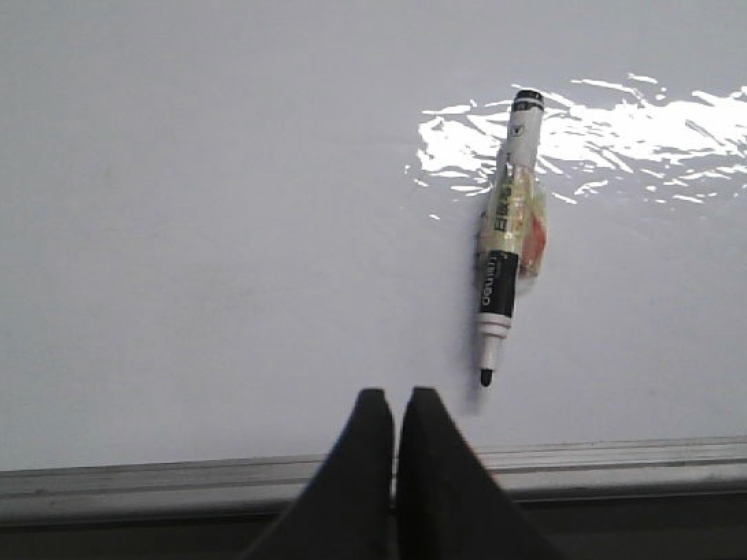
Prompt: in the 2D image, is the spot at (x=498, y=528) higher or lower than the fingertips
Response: In the 2D image, the spot at (x=498, y=528) appears lower than the fingertips.

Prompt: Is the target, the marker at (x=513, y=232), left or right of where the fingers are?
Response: From what I can see, right.

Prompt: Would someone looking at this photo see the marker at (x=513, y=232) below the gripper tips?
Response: No.

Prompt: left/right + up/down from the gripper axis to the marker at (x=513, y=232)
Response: The gripper should go 5.3 centimeters to the right and 2.6 centimeters down.

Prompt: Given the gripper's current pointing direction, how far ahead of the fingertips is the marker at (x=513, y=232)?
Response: 17.9 centimeters from the fingertips.

